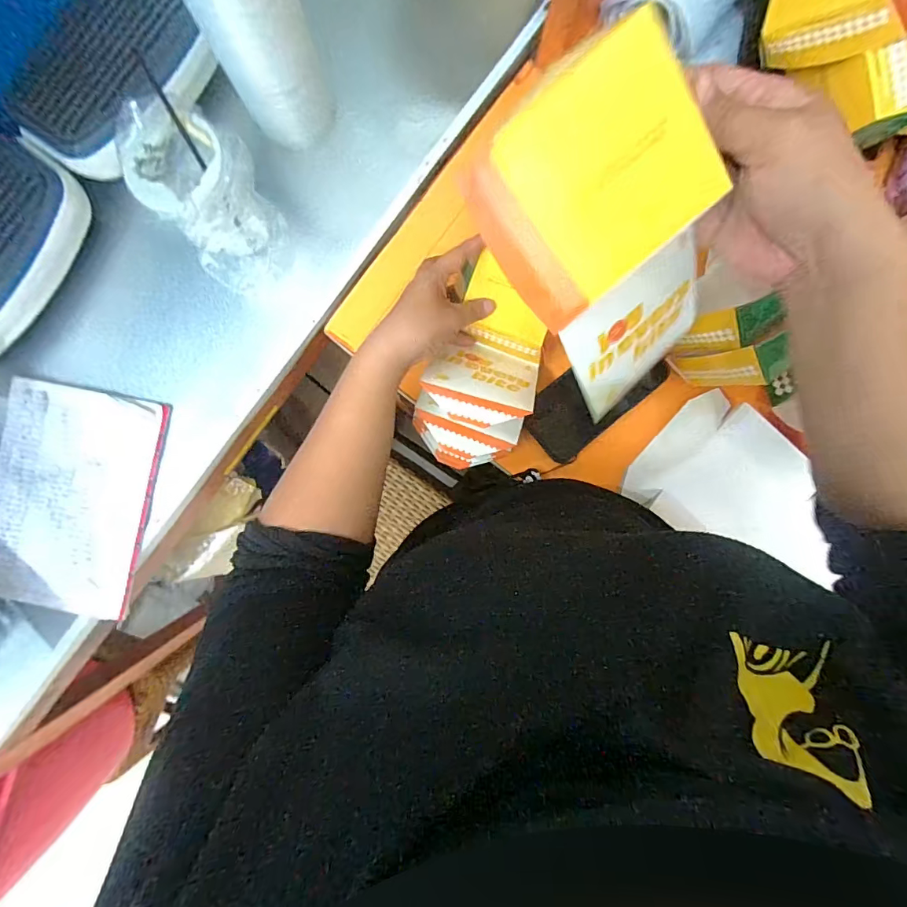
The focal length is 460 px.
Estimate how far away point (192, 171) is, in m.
0.400
